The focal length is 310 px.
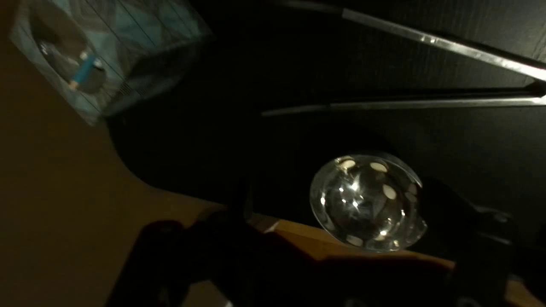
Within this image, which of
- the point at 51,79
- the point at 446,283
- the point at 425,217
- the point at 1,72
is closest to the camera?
the point at 446,283

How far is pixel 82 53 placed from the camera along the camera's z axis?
0.919ft

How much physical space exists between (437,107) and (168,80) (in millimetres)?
305

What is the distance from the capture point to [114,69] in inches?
11.17

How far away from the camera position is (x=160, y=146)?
486 mm

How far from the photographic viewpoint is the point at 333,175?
350 millimetres

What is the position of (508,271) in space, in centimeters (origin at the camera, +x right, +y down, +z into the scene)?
(6.1, 3.1, 8.2)

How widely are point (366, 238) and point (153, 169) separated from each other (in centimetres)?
35.3

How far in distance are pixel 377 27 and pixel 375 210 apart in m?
0.19

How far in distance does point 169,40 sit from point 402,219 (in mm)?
300

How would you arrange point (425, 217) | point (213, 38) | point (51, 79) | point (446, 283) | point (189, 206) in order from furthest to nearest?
point (189, 206)
point (213, 38)
point (51, 79)
point (425, 217)
point (446, 283)

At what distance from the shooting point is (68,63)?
29.0cm

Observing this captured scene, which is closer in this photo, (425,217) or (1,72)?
(425,217)

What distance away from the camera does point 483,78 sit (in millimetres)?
285

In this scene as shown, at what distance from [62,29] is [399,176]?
347mm

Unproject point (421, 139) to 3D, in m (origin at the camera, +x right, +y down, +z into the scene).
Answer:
(0.156, -0.016, 0.333)

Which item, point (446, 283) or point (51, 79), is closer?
point (446, 283)

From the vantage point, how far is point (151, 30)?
0.945 ft

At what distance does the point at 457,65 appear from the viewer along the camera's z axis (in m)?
0.29

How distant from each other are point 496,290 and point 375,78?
0.912 feet

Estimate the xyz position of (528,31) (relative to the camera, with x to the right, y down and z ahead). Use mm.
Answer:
(210, -102, 259)

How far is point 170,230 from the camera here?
106 mm
